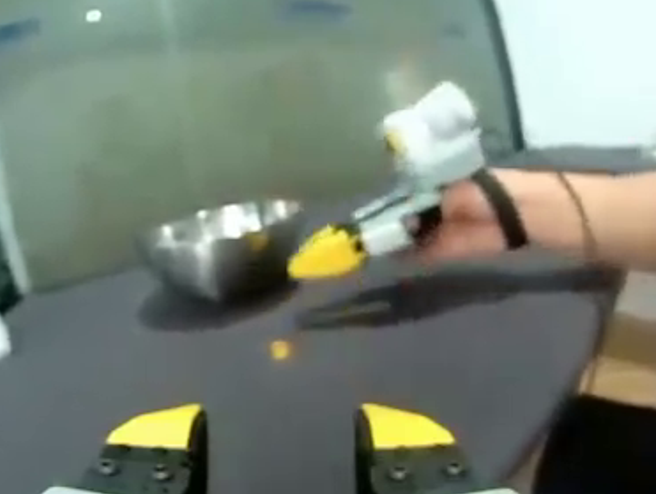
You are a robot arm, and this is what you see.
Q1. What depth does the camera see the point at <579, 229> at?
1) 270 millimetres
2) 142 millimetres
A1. 1) 270 millimetres

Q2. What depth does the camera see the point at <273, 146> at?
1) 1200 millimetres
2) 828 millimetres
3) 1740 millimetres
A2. 2) 828 millimetres

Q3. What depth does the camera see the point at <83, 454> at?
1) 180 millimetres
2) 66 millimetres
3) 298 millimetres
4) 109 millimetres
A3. 1) 180 millimetres

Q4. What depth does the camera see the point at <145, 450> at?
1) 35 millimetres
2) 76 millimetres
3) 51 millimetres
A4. 2) 76 millimetres

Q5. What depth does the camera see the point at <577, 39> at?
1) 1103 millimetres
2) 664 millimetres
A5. 1) 1103 millimetres

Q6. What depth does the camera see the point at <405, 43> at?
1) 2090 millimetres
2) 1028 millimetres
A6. 2) 1028 millimetres

